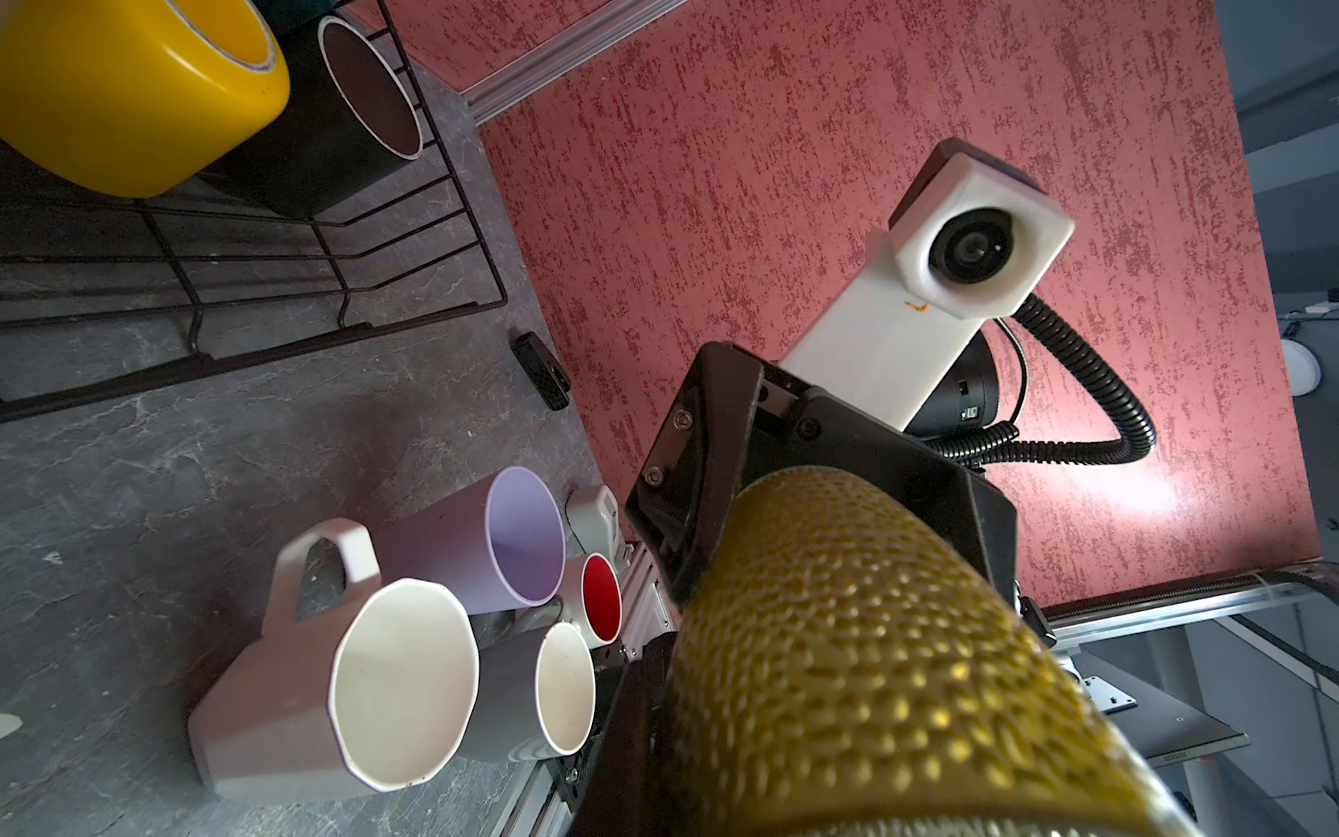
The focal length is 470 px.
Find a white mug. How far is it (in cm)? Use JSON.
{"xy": [304, 695], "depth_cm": 19.1}
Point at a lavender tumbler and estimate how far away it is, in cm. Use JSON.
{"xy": [485, 542], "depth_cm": 27.2}
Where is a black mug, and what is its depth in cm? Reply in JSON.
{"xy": [341, 137], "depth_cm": 29.1}
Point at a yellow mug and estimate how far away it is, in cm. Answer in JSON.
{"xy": [137, 85], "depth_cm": 19.8}
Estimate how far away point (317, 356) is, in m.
0.349
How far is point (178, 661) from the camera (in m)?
0.230
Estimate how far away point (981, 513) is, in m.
0.139
